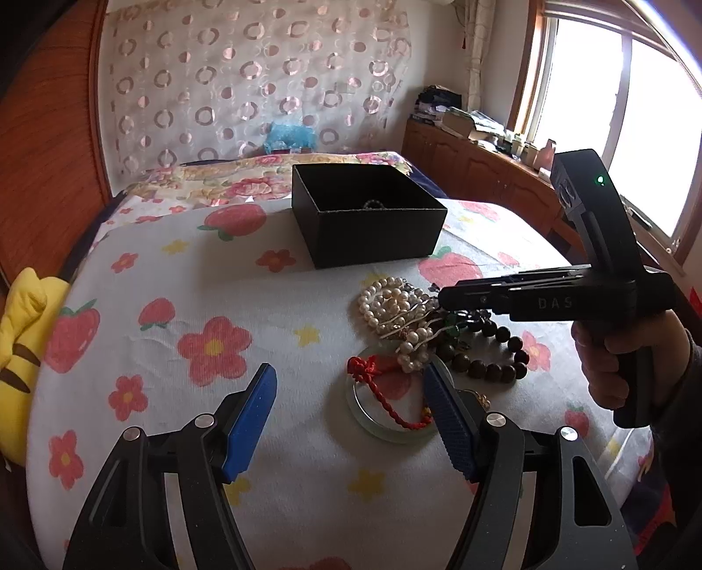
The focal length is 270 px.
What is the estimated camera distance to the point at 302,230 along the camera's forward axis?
270 millimetres

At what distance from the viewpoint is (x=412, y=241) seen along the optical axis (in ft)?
0.823

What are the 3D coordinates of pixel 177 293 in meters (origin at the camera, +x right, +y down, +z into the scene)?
(-0.146, -0.004, 0.195)

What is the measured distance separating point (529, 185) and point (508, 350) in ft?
4.535

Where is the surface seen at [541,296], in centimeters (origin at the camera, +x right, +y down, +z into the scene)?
(10.3, -0.1, 12.0)

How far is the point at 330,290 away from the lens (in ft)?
0.722

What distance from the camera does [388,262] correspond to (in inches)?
10.16

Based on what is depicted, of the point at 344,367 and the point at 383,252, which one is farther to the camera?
the point at 383,252

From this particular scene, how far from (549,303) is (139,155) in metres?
2.323

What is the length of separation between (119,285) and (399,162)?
55.61 inches

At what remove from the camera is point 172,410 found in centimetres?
12.8

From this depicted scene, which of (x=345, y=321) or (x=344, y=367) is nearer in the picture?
(x=344, y=367)

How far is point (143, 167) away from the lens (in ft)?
4.606

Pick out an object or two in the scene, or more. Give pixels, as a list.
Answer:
- pale green bangle [382,421]

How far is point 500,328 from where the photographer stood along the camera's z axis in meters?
0.198

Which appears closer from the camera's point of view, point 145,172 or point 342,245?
point 342,245

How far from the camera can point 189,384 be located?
0.469 feet

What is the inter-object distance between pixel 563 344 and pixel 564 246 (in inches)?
47.78
